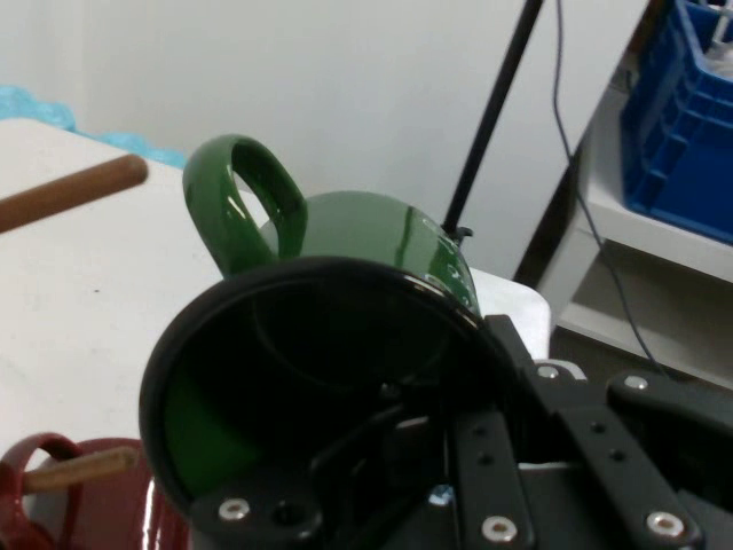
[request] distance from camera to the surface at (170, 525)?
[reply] 308 mm
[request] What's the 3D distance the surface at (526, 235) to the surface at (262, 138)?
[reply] 440 mm
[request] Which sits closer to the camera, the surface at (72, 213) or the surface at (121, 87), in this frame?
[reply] The surface at (72, 213)
